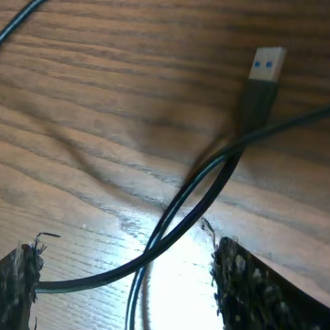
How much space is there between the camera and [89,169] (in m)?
0.157

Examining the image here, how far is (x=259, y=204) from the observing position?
14.1 cm

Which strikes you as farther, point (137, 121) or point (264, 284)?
point (137, 121)

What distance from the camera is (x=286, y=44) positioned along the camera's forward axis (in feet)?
0.423

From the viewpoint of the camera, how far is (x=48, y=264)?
0.567 feet

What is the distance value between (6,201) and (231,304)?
0.148m

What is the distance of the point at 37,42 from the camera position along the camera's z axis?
152 millimetres

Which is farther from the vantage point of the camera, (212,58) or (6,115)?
(6,115)

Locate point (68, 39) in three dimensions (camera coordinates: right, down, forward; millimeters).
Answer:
(-50, -66, 148)

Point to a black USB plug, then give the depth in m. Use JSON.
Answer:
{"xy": [264, 77], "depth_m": 0.130}

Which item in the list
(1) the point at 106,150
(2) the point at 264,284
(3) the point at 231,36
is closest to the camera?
(2) the point at 264,284

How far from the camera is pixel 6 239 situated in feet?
0.582

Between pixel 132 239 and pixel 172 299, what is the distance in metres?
0.037

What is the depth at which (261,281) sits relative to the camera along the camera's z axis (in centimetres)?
7.7

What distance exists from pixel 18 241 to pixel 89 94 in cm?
10.3

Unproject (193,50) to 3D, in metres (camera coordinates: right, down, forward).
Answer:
(0.012, -0.051, 0.137)

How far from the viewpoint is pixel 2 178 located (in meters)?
0.171
